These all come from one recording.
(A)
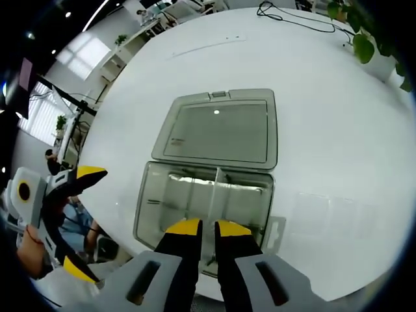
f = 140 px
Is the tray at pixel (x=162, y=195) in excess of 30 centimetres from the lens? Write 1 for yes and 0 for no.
0

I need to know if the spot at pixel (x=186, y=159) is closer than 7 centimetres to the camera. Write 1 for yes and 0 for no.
0

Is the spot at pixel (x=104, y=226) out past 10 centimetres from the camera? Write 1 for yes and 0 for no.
1

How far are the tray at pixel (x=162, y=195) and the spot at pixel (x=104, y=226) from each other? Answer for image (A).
23.8 centimetres

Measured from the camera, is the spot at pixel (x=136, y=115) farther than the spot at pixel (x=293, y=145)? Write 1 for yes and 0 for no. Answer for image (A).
1

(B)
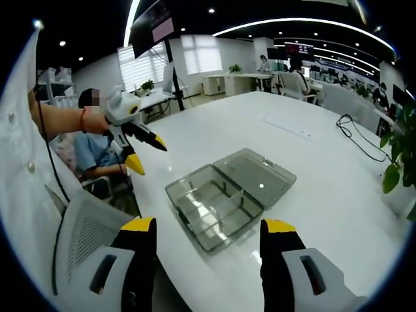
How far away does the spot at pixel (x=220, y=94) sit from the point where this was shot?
456.4 centimetres

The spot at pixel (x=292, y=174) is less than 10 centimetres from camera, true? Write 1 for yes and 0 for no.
0

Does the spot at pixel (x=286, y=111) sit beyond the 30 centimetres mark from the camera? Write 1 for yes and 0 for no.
1

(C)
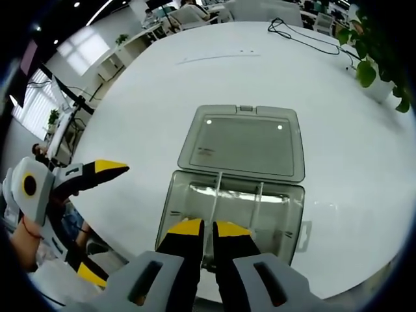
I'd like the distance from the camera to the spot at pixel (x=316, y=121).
18.9 centimetres

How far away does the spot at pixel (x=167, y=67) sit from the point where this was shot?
39.9 centimetres

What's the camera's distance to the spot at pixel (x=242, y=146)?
18.5 centimetres

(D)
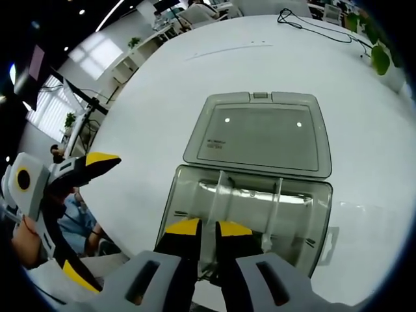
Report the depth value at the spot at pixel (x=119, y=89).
340.5 centimetres

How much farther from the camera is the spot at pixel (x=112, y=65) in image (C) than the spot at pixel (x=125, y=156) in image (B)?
254.8 centimetres

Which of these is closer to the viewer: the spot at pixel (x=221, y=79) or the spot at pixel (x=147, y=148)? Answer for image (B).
the spot at pixel (x=147, y=148)

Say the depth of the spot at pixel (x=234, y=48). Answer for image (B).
448.2 centimetres

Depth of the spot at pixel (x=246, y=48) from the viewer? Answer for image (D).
28.1 centimetres

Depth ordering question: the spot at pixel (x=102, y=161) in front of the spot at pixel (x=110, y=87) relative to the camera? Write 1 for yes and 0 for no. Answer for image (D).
1

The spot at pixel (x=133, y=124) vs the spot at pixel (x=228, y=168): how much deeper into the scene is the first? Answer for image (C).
14.1 centimetres

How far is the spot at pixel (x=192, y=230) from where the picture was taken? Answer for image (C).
8.8 centimetres

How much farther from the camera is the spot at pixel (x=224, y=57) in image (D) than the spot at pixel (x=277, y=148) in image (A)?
16.3 centimetres

